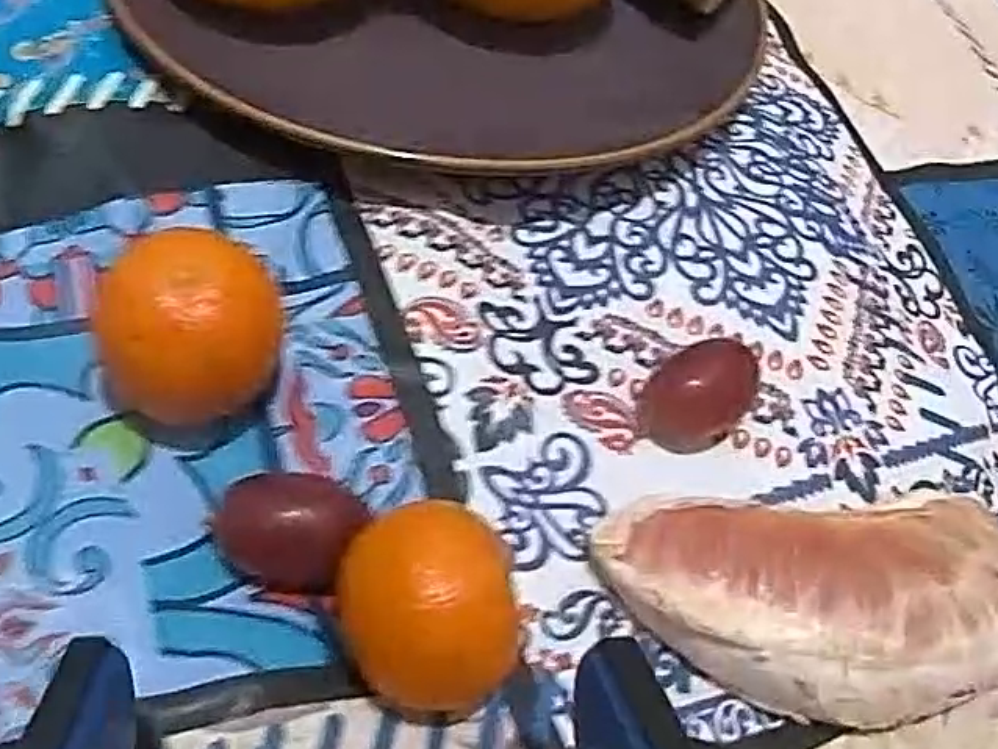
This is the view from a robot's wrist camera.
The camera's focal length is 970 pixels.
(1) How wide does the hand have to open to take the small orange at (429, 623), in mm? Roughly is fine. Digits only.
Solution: 28
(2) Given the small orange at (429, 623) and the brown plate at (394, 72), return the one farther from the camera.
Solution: brown plate
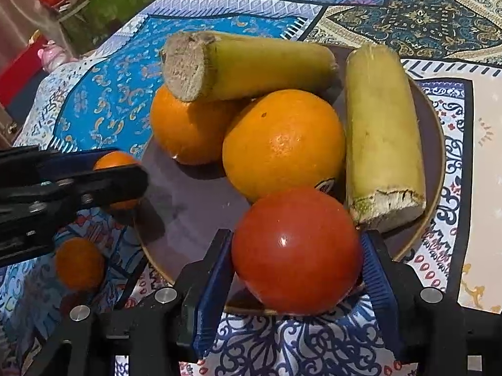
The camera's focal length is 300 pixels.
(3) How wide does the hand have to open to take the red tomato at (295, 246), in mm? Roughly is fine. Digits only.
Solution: 47
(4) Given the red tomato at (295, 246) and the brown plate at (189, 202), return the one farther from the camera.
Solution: brown plate
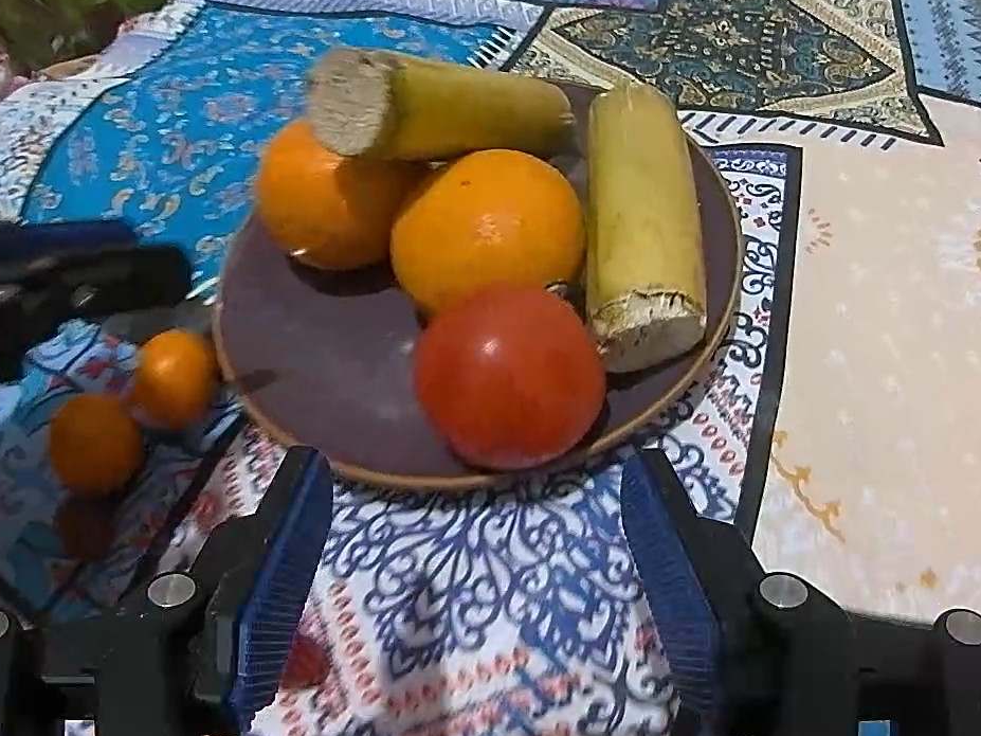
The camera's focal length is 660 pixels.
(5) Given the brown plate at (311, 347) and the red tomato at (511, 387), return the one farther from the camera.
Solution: brown plate
